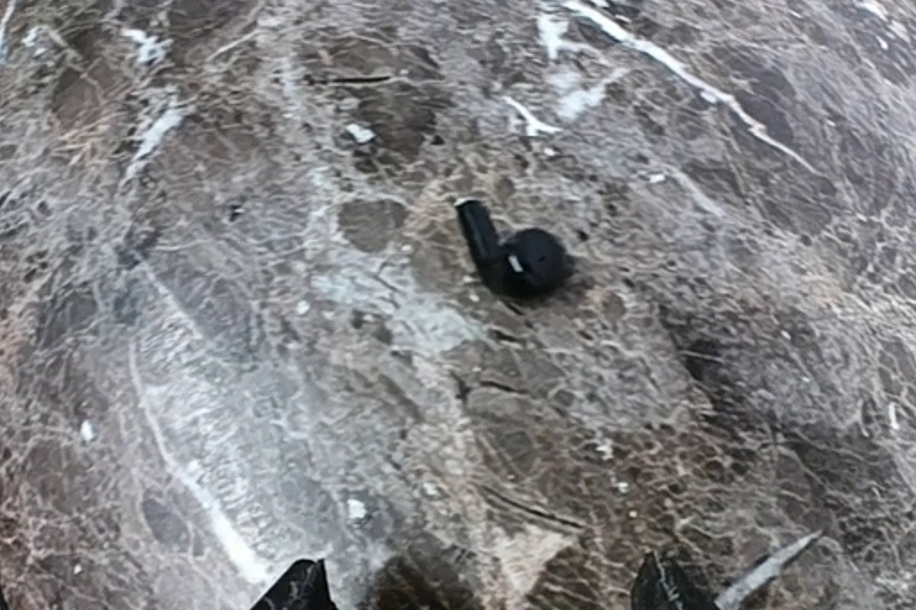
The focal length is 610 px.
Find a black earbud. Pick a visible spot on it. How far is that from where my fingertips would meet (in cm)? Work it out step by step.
Where the fingertips would meet: at (482, 591), depth ≈ 9.4 cm
Black earbud: at (526, 265), depth ≈ 13.3 cm
Ahead = object depth - fingertip depth = 13.3 - 9.4 = 3.9 cm
Right of the fingertips ≈ 1.0 cm
Down from the fingertips ≈ -5.5 cm
Straight-line distance = sqrt(ahead^2 + right^2 + down^2) = sqrt(3.9^2 + 1.0^2 + (-5.5)^2) = 6.8 cm
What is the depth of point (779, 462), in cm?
12.0
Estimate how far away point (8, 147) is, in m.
0.17
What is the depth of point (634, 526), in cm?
11.6
